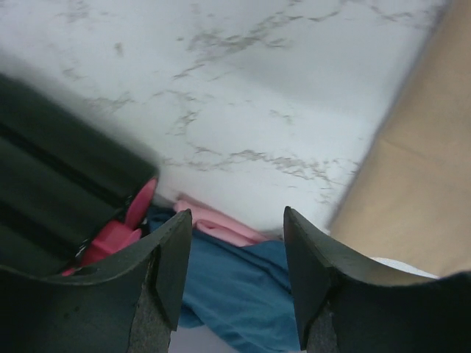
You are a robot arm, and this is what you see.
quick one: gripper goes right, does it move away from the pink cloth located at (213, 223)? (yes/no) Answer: Yes.
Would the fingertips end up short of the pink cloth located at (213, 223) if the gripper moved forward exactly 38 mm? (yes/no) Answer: Yes.
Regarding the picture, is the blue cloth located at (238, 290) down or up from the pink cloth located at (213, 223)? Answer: down
